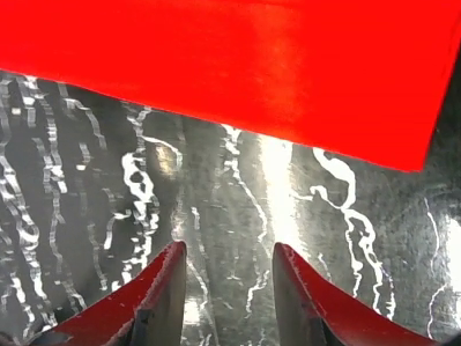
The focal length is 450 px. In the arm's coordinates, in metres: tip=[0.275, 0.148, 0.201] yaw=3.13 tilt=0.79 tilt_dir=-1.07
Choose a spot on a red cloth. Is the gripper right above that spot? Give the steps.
Red cloth: at (312, 29)
Spot straight below the gripper: (351, 171)
Gap right in the image ≈ -0.027 m
Gap up in the image ≈ 0.095 m
Image right, in the arm's axes = (cos(yaw), sin(yaw)) = (cos(3.13), sin(3.13)) = (-1.000, 0.012)
Image up, in the arm's axes = (-sin(yaw), cos(yaw)) = (-0.012, -1.000)
Move = gap right × image right + gap up × image up = -0.027 × (-1.000, 0.012) + 0.095 × (-0.012, -1.000) = (0.026, -0.095) m
New position = tip + move = (0.275, 0.148) + (0.026, -0.095) = (0.301, 0.053) m
Distance to move = √(0.026² + (-0.095)²) = 0.098 m
Lined up (within 0.02 m)? 0.098 ≥ 0.02, so no
